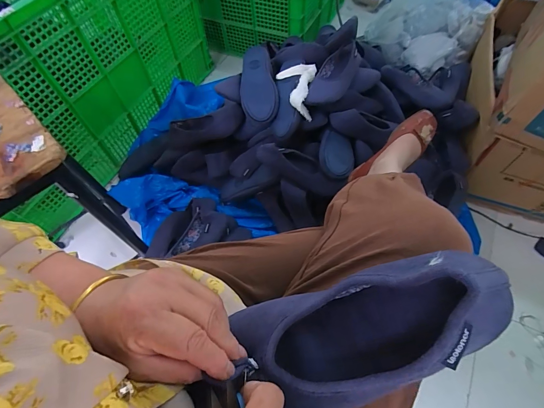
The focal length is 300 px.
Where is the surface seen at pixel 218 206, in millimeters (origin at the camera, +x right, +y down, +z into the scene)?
(-172, 7, 963)

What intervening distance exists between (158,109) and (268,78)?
0.55m

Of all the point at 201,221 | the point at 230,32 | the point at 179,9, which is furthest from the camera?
the point at 230,32

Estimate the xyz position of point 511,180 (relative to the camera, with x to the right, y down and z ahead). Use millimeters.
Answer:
(658, -66, 819)

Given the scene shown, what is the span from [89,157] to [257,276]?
0.88 metres

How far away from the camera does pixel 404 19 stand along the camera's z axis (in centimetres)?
117.1

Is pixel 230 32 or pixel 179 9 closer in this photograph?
pixel 179 9

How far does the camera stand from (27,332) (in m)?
0.15

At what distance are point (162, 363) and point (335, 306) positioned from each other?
0.14m

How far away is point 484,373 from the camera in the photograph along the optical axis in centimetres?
74.5

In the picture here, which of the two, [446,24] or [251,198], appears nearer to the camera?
[251,198]

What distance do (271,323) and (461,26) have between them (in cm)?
131.4

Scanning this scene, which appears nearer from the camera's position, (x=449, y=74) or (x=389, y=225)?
(x=389, y=225)

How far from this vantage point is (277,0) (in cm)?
114.7

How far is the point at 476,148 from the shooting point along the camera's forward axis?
2.619ft

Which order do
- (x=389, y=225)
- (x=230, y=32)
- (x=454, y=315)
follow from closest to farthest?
1. (x=454, y=315)
2. (x=389, y=225)
3. (x=230, y=32)

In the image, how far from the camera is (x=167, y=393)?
0.21 m

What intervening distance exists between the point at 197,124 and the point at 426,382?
3.092 ft

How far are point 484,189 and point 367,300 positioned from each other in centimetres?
86.0

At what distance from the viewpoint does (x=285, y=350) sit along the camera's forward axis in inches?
9.95

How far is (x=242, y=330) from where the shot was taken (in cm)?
25.4

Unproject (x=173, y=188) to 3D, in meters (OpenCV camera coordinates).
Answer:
(-0.331, -0.051, 0.995)

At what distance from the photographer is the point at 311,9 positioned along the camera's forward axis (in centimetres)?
122.4
